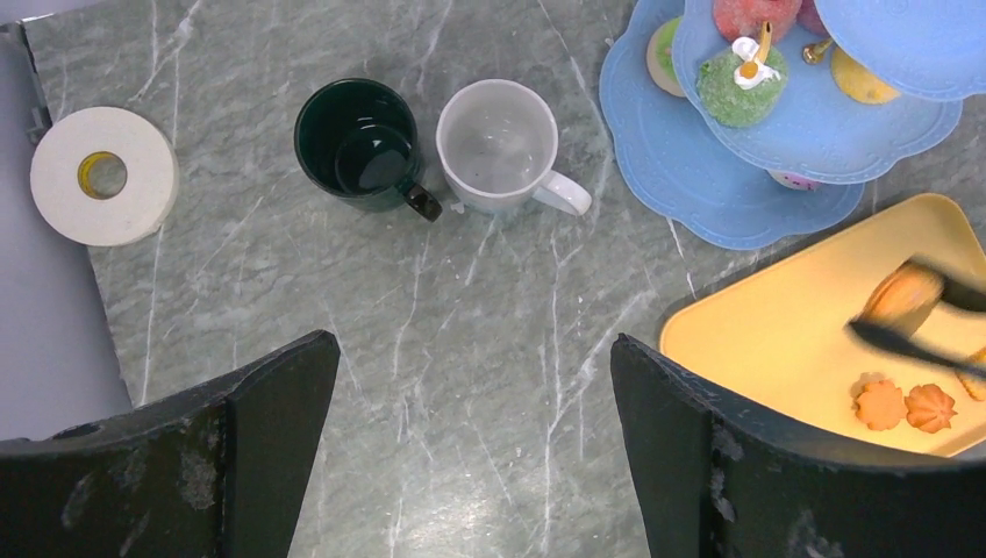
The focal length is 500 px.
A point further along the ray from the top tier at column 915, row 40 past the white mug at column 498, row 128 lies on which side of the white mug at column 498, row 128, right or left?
left
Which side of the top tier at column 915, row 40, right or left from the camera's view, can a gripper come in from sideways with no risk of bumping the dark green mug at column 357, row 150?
right
